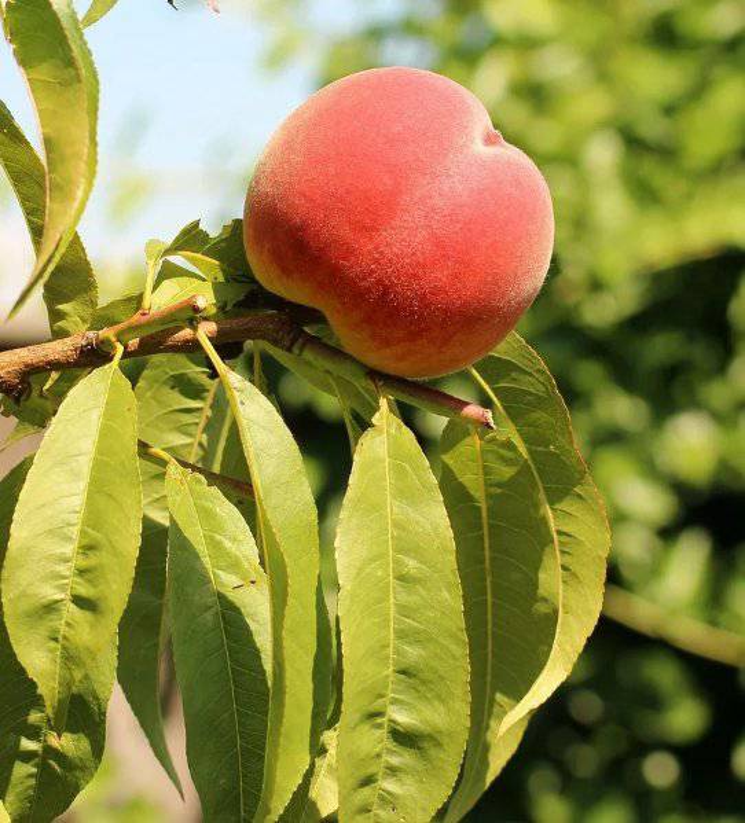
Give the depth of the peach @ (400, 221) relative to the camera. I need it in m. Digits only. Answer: 0.438
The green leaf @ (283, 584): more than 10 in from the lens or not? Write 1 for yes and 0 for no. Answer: 1
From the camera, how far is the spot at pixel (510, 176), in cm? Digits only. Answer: 45.6
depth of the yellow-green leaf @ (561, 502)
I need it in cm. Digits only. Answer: 47.3
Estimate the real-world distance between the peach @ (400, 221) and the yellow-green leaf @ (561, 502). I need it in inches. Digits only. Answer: 3.3
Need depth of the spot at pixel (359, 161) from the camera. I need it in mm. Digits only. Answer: 443
